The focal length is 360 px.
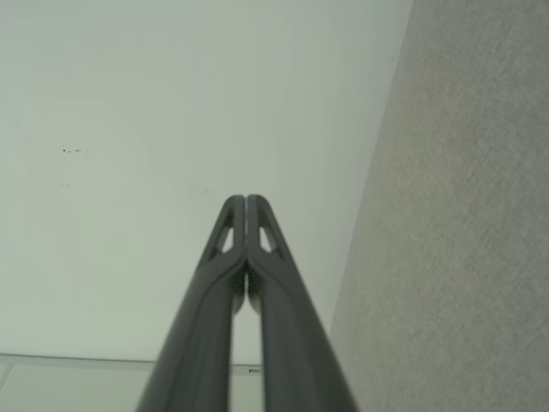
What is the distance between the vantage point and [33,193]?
62.0 centimetres

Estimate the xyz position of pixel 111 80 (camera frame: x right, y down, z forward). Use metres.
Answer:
(-0.263, -0.203, 0.546)

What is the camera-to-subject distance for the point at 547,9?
0.529 feet

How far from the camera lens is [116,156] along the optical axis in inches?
23.56

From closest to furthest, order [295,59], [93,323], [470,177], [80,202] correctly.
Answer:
[470,177]
[295,59]
[80,202]
[93,323]

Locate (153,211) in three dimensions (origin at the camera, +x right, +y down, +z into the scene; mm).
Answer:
(-225, 10, 649)

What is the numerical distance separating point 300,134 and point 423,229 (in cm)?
38.2

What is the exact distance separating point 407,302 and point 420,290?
28 millimetres

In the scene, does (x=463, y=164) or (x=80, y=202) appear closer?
(x=463, y=164)

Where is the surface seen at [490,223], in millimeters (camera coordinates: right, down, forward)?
(116, 9, 202)

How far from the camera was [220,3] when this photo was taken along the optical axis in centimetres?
49.1

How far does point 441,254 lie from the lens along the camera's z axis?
0.822 feet

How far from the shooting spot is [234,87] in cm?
56.7

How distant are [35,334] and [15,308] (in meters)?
0.10

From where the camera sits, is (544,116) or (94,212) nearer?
(544,116)

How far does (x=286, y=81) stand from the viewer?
0.57 metres

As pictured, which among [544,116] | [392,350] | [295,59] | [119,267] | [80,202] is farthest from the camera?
[119,267]

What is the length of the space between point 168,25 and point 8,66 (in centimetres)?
27.0

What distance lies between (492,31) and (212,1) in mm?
410

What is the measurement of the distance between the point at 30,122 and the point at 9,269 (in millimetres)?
347

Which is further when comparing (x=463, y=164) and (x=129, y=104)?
(x=129, y=104)

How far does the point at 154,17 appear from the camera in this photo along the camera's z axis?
49.6cm

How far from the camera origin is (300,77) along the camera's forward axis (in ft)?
1.84
